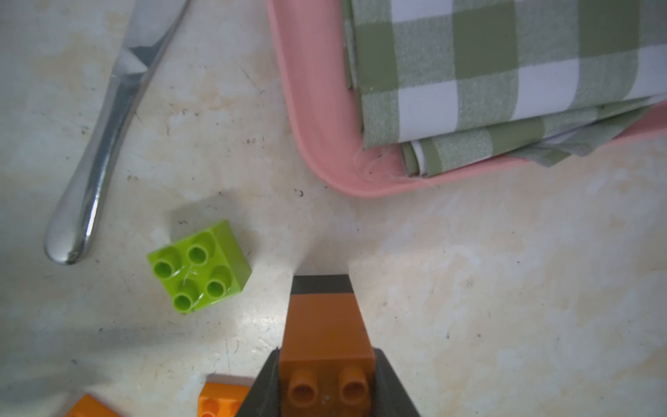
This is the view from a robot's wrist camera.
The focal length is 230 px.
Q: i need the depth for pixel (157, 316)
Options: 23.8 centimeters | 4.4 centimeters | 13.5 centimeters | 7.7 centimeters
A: 13.5 centimeters
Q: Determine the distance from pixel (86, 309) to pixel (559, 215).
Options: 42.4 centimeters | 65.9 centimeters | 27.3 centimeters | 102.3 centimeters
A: 27.3 centimeters
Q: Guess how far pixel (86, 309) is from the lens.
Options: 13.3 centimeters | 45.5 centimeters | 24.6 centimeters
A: 13.3 centimeters
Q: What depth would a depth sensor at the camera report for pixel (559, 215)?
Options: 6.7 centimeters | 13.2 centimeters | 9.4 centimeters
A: 13.2 centimeters
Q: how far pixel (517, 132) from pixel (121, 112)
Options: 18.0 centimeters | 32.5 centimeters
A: 18.0 centimeters
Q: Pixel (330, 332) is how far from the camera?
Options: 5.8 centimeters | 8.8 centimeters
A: 8.8 centimeters
